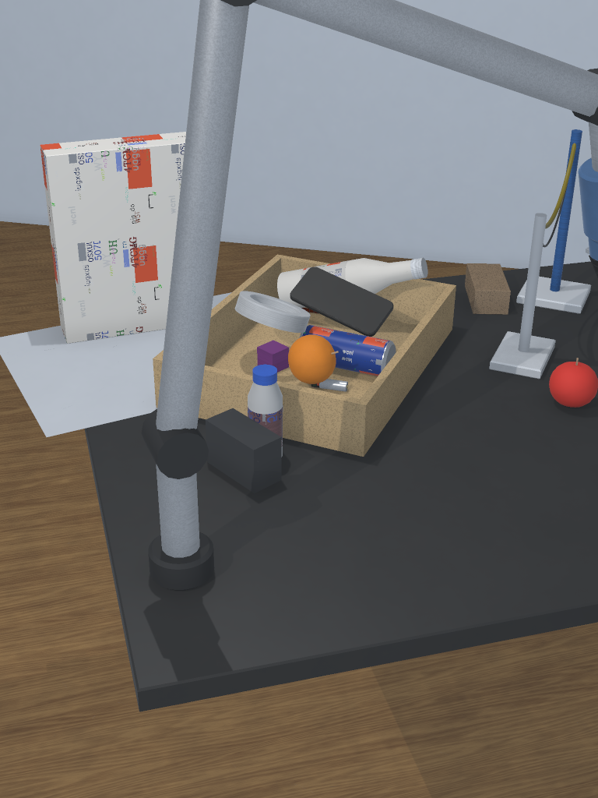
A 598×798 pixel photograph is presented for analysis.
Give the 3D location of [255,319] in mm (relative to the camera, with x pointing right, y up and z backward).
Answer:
(-60, 110, -1462)

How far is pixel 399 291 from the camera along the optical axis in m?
1.646

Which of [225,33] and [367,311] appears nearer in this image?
[225,33]

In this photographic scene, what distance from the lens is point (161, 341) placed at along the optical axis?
1607mm

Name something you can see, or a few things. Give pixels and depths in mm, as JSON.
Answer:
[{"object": "battery", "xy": [332, 385], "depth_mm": 1467}, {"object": "box", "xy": [487, 288], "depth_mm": 1687}]

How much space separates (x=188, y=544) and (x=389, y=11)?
552 mm

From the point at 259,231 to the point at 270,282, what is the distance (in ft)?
7.909

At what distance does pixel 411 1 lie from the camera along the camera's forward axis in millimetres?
3524

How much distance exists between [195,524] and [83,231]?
1.985ft

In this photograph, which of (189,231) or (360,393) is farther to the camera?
(360,393)

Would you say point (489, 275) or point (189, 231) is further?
point (489, 275)

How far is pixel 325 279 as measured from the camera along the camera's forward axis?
1567 mm

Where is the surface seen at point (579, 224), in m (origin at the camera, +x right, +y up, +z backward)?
(1.000, 0.620, -3.766)

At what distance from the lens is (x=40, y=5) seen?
149.90 inches

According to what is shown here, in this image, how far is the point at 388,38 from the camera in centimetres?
92.3

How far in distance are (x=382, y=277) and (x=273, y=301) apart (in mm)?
174

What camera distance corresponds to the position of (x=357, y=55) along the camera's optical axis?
364.9 centimetres

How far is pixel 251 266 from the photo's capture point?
12.774ft
